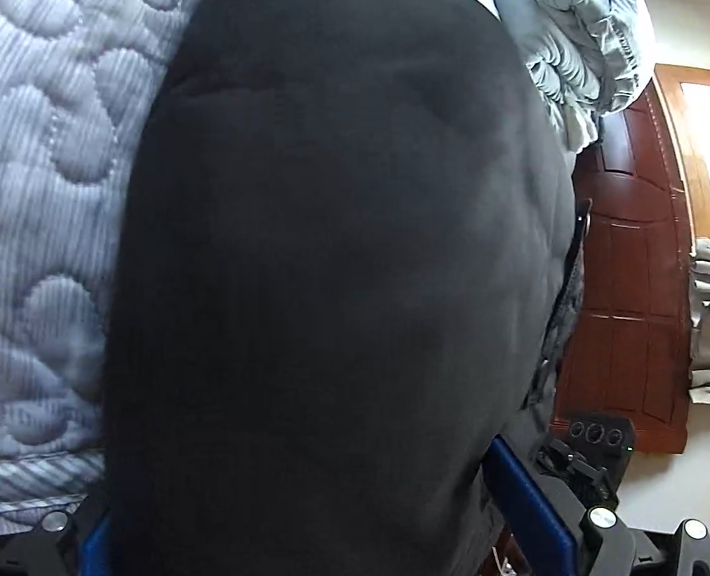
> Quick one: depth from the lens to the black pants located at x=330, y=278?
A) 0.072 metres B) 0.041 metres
A
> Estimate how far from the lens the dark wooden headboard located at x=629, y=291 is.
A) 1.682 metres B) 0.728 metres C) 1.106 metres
C
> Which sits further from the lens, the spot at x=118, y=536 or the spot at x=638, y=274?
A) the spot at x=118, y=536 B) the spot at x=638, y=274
B
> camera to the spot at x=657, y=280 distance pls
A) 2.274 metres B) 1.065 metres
B
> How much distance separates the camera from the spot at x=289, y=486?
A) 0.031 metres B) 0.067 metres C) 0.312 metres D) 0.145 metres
B
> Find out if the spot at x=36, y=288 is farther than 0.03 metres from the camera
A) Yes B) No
A
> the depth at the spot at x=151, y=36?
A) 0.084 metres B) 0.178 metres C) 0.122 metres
A
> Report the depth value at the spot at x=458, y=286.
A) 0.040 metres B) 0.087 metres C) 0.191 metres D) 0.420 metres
B
